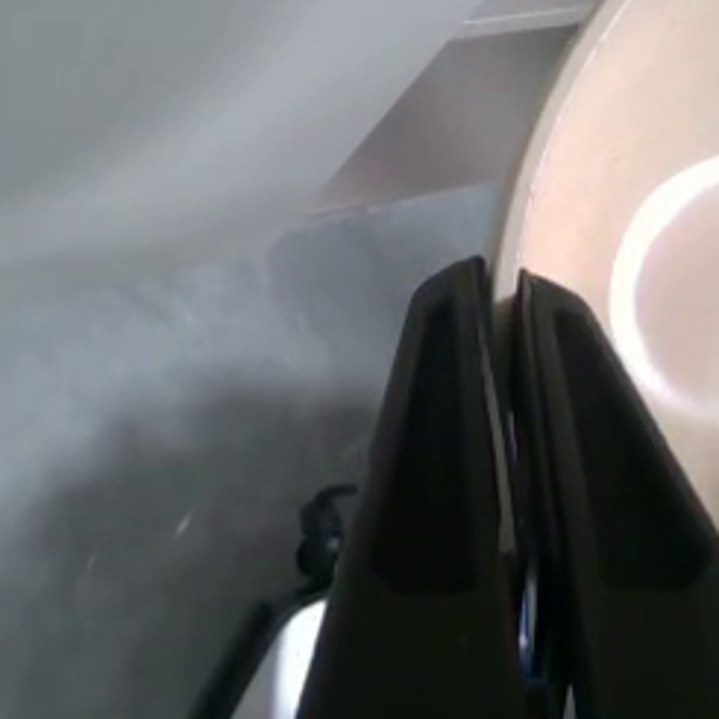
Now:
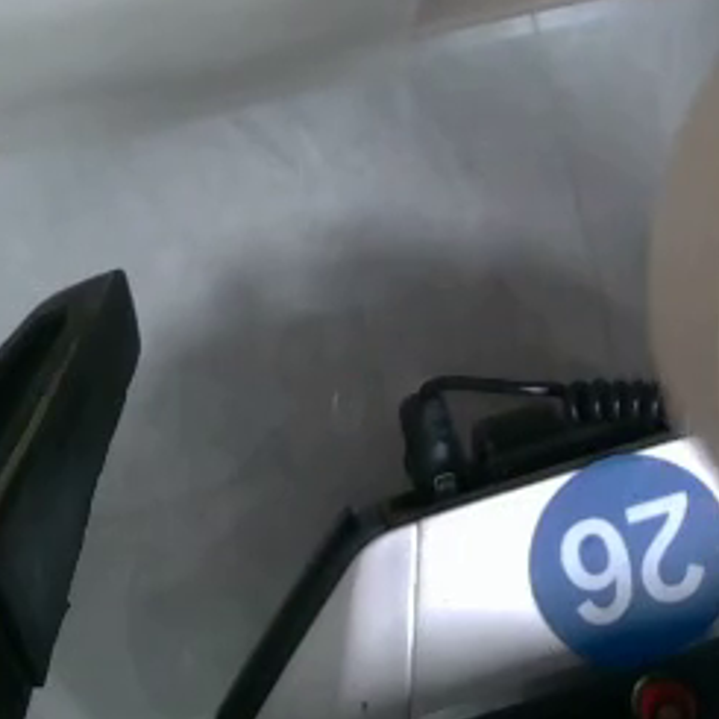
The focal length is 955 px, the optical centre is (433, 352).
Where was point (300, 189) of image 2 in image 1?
[175, 343]
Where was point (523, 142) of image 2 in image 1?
[360, 301]
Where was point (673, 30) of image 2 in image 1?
[472, 213]
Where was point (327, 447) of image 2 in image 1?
[201, 570]
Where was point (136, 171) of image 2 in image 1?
[28, 330]
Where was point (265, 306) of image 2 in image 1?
[145, 446]
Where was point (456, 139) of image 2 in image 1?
[305, 300]
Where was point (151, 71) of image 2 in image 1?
[101, 249]
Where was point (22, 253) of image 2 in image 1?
out of view
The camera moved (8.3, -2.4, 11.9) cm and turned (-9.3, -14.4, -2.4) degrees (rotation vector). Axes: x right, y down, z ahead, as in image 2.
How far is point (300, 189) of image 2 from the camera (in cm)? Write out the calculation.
In image 1: (175, 343)
Lens distortion: small
Without the rotation = (175, 343) rotated by (9.3, 14.4, 2.4) degrees = (423, 183)
Parallax in x = 423 - 300 = 123 px
Pixels from centre = 423 - 433 = -10 px
Depth = (focal length * move right - pixels from centre * move ahead) / parallax = (955 * 8.3 - (-10) * 11.9) / 123 = (7926.5 - (-119)) / 123 = 8045.5 / 123 = 65.4 cm
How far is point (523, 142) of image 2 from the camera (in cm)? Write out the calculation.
In image 1: (360, 301)
Lens distortion: small
Without the rotation = (360, 301) rotated by (9.3, 14.4, 2.4) degrees = (609, 142)
Parallax in x = 609 - 523 = 86 px
Pixels from centre = 609 - 433 = 176 px
Depth = (focal length * move right - pixels from centre * move ahead) / parallax = (955 * 8.3 - 176 * 11.9) / 86 = (7926.5 - 2094.4) / 86 = 5832.1 / 86 = 67.8 cm
